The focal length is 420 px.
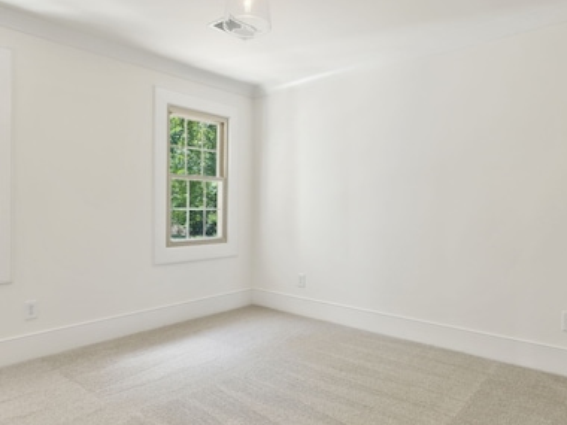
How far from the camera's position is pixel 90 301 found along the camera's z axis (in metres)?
3.33

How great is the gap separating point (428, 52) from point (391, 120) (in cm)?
61

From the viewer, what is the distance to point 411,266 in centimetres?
382

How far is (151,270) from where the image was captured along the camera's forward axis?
150 inches

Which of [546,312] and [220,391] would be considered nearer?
[220,391]

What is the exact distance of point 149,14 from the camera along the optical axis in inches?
113

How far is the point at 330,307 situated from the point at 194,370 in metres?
1.74

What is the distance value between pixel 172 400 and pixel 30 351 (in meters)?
1.30

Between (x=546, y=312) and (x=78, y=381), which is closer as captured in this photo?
(x=78, y=381)

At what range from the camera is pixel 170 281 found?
397 cm

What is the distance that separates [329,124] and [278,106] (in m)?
0.69

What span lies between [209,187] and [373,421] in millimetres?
2861

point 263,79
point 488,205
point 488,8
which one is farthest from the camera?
point 263,79

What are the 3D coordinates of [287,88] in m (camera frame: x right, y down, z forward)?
(0.02, -1.33, 4.57)

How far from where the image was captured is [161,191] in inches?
152

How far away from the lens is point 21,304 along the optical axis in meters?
2.92

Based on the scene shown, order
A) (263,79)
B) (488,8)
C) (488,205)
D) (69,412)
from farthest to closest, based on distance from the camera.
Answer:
(263,79) → (488,205) → (488,8) → (69,412)

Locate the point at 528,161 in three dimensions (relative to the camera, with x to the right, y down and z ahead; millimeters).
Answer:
(1758, -371, 3294)

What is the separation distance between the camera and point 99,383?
262 centimetres

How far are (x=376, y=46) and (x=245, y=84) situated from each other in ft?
5.28

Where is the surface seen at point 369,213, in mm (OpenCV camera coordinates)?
(771, 11, 4038)

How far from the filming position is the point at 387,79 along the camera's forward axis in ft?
12.9

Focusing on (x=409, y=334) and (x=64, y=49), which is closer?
(x=64, y=49)
